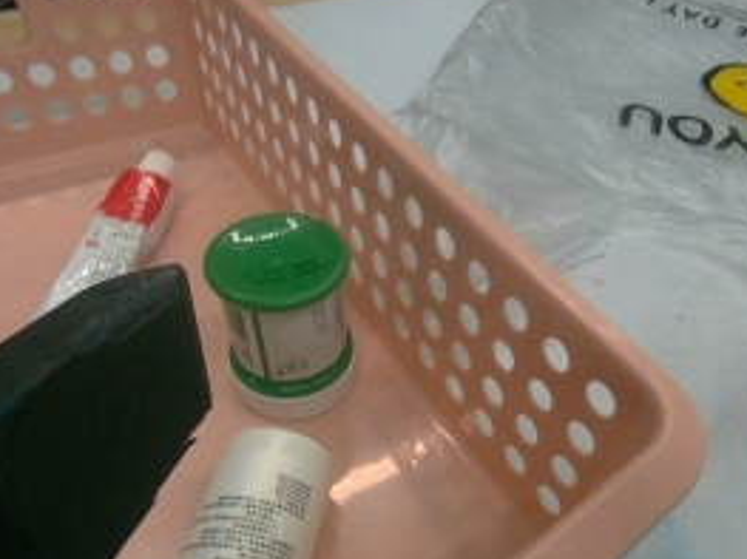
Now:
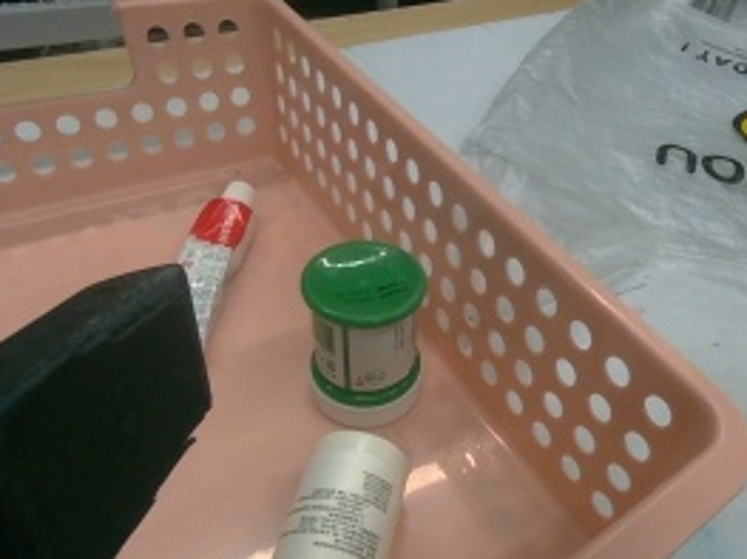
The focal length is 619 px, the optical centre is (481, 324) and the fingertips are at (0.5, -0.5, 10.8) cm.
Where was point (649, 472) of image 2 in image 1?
[594, 466]
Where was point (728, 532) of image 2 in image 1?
[689, 521]
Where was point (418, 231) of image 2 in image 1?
[346, 201]
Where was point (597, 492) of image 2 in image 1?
[543, 486]
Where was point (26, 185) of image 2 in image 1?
out of view
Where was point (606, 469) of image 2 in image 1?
[551, 462]
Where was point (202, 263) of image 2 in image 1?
[110, 243]
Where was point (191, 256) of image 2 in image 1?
[98, 235]
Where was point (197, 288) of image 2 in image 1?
[103, 270]
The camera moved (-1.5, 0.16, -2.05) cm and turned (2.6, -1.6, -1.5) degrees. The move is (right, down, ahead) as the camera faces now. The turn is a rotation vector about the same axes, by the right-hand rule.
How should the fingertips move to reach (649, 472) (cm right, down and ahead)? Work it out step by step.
Same point in image 1: (594, 466)
Lens distortion: small
Without the rotation = (594, 466) rotated by (-2.6, 1.6, 1.5) degrees = (609, 500)
Disparity in x = 609 - 649 = -40 px
Pixels from centre = 609 - 481 = 128 px
Depth = (focal length × move right - pixels from centre × move ahead) / disparity = (619 × (-1.5) - 128 × (-2.05)) / (-40) = (-928.5 - (-262.4)) / (-40) = -666.1 / (-40) = 16.7 cm
Right of the camera = (x - centre x) × depth / focal length = (649 - 481) × 16.7 / 619 = 4.5 cm
Down from the camera = (y - centre y) × depth / focal length = (472 - 324) × 16.7 / 619 = 4.0 cm
From the fingertips = (right, down, depth) - fingertips = (4.5, 4.0, 16.7) - (0.5, -0.5, 10.8) = (4.0, 4.5, 5.9) cm
Is that point where the fingertips would close? no
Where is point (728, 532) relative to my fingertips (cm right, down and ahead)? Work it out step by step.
Same point in image 1: (689, 521)
Lens distortion: small
Without the rotation = (689, 521) rotated by (-2.6, 1.6, 1.5) degrees = (706, 560)
Disparity in y = 560 - 532 = 28 px
Pixels from centre = 560 - 324 = 236 px
Depth = (focal length × move down - pixels from centre × move ahead) / disparity = (619 × 0.16 - 236 × (-2.05)) / 28 = (99.04 - (-483.8)) / 28 = 582.84 / 28 = 20.8 cm
Right of the camera = (x - centre x) × depth / focal length = (728 - 481) × 20.8 / 619 = 8.3 cm
Down from the camera = (y - centre y) × depth / focal length = (532 - 324) × 20.8 / 619 = 7.0 cm
From the fingertips = (right, down, depth) - fingertips = (8.3, 7.0, 20.8) - (0.5, -0.5, 10.8) = (7.8, 7.5, 10.0) cm
Is that point where the fingertips would close? no
